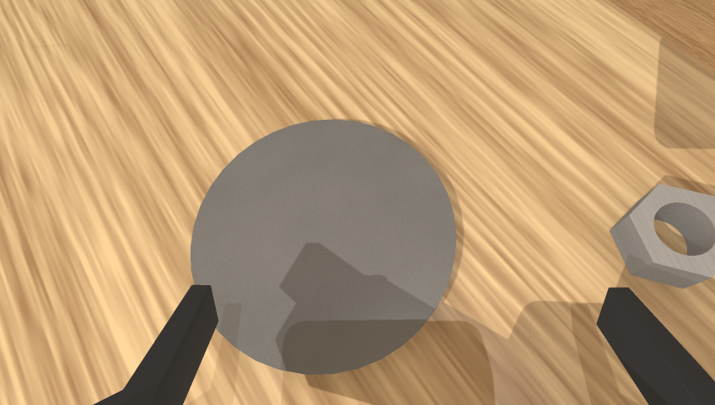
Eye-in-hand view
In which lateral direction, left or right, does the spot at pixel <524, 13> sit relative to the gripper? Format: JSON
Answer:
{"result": "right"}
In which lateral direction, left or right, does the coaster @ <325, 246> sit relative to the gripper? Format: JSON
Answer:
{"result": "left"}
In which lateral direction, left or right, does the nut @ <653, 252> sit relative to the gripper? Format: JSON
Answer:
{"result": "right"}
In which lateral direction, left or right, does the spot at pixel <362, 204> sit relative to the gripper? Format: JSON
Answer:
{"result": "left"}
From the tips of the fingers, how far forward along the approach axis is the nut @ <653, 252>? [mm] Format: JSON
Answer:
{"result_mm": 17}
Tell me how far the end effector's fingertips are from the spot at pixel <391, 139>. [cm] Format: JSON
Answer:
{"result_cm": 6.7}
